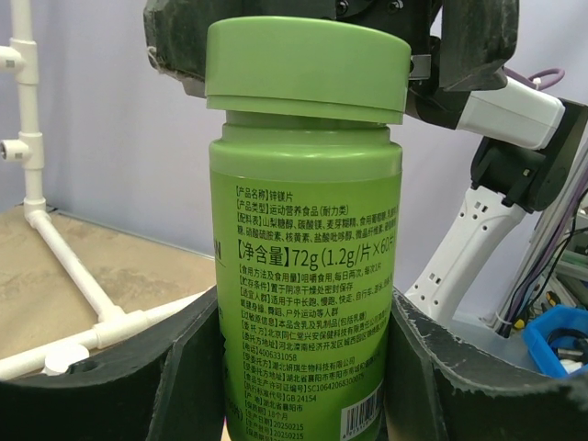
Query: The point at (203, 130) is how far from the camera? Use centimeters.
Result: 78.2 cm
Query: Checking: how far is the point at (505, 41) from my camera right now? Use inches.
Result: 3.3 in
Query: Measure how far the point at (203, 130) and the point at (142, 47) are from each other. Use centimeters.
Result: 17.6 cm
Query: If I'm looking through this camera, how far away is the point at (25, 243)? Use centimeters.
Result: 73.0 cm
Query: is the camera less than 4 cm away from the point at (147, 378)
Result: no
